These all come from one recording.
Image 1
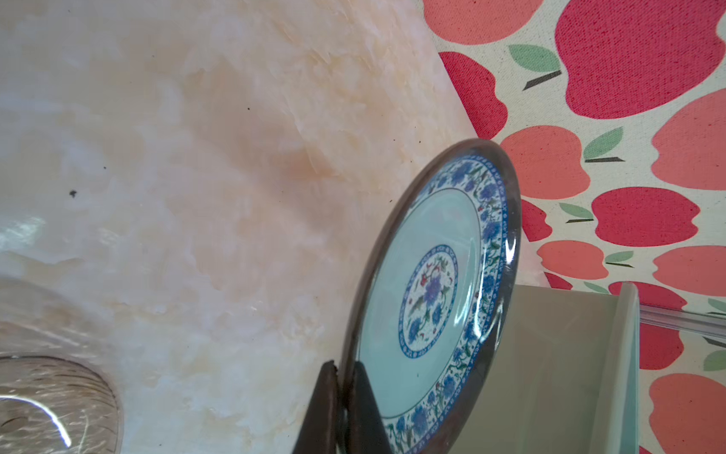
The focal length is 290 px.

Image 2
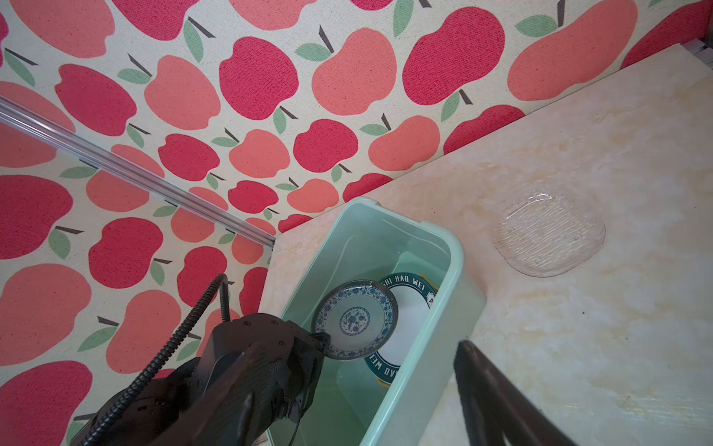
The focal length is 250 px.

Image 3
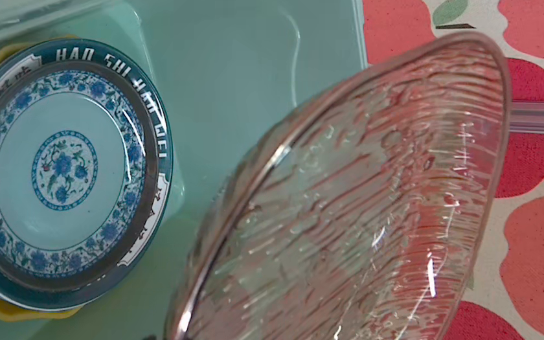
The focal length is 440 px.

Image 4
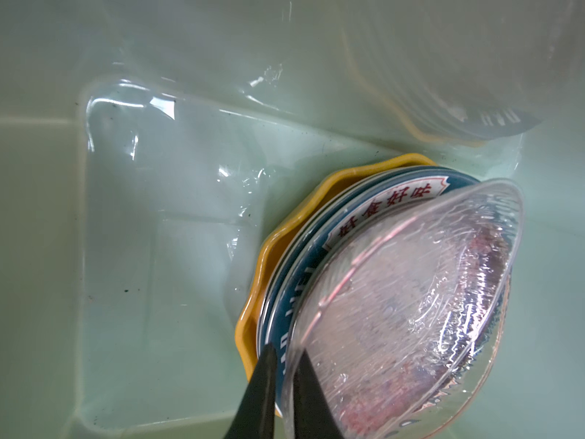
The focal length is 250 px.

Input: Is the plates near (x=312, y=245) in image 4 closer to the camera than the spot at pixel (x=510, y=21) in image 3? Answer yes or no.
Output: Yes
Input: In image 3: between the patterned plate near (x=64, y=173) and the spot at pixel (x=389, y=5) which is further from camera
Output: The spot at pixel (x=389, y=5)
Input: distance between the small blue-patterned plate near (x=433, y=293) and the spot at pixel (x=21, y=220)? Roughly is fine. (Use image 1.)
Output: 21 centimeters
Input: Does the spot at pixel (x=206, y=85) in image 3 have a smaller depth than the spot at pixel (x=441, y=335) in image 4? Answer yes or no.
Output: No
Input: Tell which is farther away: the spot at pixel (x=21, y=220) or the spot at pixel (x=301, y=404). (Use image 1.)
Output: The spot at pixel (x=301, y=404)
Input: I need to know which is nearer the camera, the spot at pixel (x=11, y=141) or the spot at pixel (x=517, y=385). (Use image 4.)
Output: The spot at pixel (x=11, y=141)
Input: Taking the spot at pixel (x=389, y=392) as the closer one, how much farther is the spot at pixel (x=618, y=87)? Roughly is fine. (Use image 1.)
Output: 24 centimeters
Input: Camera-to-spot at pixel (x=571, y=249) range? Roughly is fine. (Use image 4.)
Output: 19 centimeters
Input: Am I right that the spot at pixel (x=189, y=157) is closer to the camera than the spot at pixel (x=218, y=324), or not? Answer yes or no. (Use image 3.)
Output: No
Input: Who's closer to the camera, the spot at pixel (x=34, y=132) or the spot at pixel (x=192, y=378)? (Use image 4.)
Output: The spot at pixel (x=34, y=132)
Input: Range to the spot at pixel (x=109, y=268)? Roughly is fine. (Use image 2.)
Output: 64 centimeters
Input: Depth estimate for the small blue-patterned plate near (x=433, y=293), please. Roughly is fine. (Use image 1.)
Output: 15 centimeters
